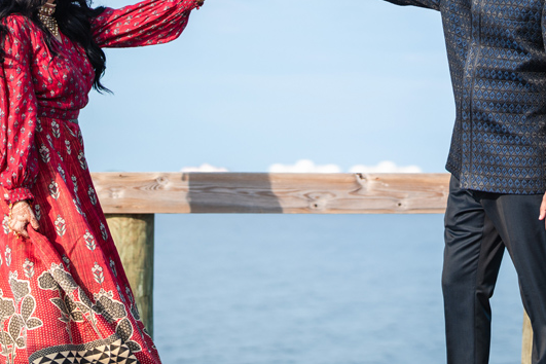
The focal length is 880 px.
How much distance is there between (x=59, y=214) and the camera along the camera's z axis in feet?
8.75

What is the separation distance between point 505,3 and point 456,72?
29 cm

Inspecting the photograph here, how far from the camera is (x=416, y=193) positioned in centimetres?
312

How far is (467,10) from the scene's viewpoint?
2.57 metres

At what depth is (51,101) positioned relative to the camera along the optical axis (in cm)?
271

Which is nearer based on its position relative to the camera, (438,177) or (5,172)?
(5,172)

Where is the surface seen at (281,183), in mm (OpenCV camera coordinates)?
(30, 5, 3160)

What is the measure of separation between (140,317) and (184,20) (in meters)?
1.02

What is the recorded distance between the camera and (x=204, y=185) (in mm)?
3172

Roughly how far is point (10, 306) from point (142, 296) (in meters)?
0.65

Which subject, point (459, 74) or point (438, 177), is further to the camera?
point (438, 177)

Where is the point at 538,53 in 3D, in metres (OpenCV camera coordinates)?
(0.73, -0.35, 2.40)

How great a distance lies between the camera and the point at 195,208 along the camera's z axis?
10.5 ft

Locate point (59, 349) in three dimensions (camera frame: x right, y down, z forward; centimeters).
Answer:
(-61, 47, 256)

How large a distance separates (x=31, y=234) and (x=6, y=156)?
24cm

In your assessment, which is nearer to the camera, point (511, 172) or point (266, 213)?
point (511, 172)

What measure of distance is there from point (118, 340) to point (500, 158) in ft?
4.00

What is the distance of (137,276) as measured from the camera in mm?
3179

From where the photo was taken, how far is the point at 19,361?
258cm

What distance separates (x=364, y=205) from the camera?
3.15 metres

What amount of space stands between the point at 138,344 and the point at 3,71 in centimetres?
89
